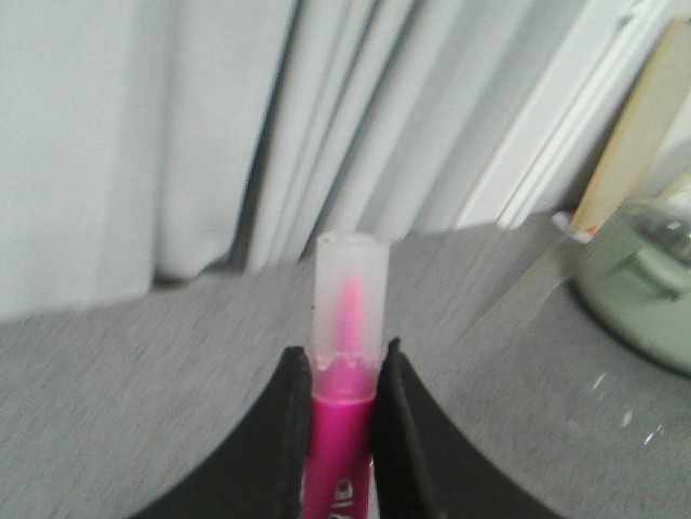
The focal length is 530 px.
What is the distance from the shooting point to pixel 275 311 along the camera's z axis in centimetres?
50.6

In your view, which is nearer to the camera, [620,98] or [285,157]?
[285,157]

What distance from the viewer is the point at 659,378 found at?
0.67 m

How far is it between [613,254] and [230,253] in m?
0.49

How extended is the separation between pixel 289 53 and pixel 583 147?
2.162ft

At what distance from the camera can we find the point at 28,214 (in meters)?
0.35

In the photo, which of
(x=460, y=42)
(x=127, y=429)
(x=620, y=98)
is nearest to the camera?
(x=127, y=429)

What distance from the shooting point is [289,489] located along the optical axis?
6.7 cm

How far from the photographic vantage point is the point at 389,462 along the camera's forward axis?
0.09 meters

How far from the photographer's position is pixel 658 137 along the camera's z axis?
1056 millimetres

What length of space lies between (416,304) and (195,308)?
253mm

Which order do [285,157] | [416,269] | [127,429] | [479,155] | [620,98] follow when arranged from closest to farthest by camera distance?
[127,429] → [285,157] → [416,269] → [479,155] → [620,98]

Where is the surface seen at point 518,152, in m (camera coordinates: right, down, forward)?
(0.257, -0.127, 0.796)

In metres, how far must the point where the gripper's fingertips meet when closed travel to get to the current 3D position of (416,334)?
0.46

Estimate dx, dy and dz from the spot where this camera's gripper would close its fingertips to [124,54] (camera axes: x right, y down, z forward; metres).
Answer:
(-0.129, -0.140, 0.197)

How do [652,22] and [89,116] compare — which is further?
[652,22]

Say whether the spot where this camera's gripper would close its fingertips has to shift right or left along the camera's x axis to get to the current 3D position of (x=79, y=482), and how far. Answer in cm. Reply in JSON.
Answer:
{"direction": "left", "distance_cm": 15.8}

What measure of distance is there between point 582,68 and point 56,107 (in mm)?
686

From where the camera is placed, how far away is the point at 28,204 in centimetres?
35.0

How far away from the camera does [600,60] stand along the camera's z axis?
2.526 feet

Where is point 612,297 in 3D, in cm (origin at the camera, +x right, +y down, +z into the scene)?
(34.4, 7.7, 69.3)

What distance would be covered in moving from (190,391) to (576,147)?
2.480ft

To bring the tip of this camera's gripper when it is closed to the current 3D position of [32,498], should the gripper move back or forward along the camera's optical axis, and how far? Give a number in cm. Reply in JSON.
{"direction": "forward", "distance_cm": 18.5}

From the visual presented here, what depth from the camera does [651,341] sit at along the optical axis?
66.5 centimetres

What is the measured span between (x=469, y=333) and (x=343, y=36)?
1.126 feet

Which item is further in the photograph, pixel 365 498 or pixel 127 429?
pixel 127 429

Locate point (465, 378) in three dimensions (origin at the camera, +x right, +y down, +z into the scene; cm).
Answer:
(11.9, 14.0, 53.1)
